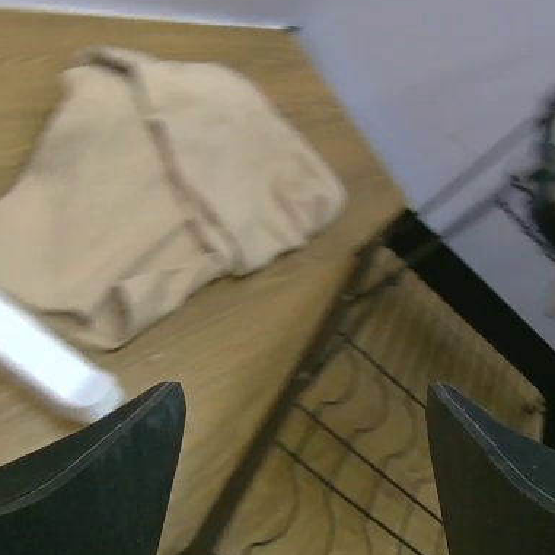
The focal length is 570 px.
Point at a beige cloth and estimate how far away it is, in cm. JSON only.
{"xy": [166, 181], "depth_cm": 44.5}
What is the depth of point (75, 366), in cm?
33.9
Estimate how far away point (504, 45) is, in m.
0.643
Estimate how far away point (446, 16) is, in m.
0.667
